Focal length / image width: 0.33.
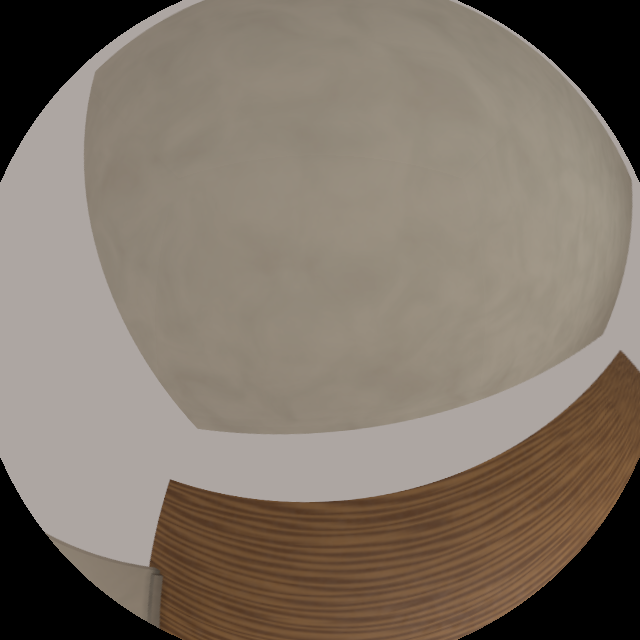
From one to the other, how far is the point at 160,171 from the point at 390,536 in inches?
77.93

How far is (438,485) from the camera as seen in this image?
82.8cm

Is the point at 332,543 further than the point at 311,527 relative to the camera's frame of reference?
No

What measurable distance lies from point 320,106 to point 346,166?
24.7cm

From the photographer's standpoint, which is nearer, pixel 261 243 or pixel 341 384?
pixel 261 243

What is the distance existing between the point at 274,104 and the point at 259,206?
0.39 m

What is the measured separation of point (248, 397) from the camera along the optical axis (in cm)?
110.2

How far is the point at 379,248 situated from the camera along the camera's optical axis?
698 millimetres

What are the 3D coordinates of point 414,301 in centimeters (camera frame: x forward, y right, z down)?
(80.8, 39.2, -7.7)

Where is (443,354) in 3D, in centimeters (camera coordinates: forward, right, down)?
(97.0, 65.4, 18.3)

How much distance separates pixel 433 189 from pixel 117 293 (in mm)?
1526

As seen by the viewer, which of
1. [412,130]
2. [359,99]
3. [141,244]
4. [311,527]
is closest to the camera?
[359,99]

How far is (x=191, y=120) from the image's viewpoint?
404mm

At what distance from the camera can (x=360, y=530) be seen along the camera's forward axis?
70.0 centimetres

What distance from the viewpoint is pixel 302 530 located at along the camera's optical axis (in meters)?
0.73

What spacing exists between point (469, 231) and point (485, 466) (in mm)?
1393

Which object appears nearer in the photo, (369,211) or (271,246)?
(369,211)

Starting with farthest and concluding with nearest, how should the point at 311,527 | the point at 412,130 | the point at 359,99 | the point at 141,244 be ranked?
the point at 311,527 → the point at 141,244 → the point at 412,130 → the point at 359,99

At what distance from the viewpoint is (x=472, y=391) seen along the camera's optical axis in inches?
46.49

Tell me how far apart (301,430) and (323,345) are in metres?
0.76

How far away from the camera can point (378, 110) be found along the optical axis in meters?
0.43

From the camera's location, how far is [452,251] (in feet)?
2.28

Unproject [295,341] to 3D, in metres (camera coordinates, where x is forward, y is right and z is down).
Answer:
(0.898, -0.106, 0.093)
